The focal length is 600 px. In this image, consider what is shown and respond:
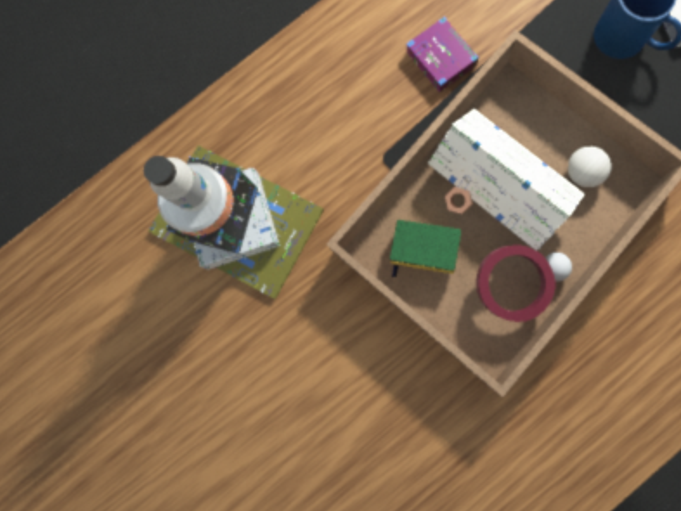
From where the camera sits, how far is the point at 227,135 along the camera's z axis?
0.927 metres

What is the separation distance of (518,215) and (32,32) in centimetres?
154.8

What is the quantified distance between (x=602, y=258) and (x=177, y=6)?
4.542 feet

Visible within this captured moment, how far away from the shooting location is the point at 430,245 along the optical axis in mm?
816

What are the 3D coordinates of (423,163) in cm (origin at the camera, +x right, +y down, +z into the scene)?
(12.4, -13.6, 88.0)

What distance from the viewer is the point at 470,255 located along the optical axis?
33.59 inches

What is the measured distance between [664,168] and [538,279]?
0.769 feet

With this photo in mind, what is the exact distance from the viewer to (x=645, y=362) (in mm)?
811

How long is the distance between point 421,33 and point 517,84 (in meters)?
0.162

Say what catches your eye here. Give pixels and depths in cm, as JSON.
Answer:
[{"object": "ball", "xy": [590, 167], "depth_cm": 79.7}, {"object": "box", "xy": [505, 179], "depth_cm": 77.4}]

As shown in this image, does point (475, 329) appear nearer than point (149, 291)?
Yes

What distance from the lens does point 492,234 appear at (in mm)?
854

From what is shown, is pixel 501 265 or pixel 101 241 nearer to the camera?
pixel 501 265

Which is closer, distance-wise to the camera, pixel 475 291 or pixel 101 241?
pixel 475 291

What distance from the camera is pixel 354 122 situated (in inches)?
35.69

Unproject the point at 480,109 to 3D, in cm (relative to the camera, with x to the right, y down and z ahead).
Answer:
(21.0, -21.8, 88.1)

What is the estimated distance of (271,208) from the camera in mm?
891

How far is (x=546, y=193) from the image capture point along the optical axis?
0.760 metres
